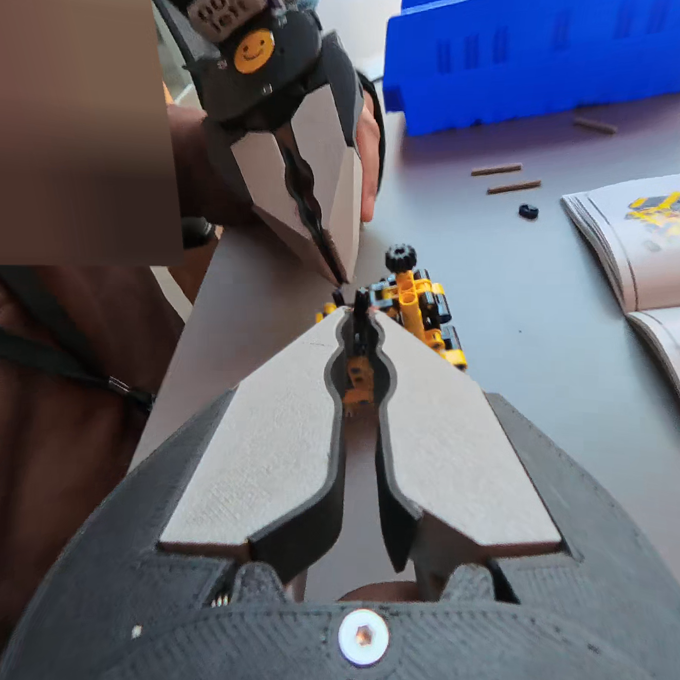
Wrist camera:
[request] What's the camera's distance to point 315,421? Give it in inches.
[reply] 3.4 in
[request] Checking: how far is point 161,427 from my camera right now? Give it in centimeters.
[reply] 23.9 cm
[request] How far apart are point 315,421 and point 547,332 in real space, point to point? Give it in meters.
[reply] 0.175 m
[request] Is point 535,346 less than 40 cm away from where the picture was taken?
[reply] yep
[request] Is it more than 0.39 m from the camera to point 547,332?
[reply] nope
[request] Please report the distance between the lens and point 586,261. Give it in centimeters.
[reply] 24.4 cm
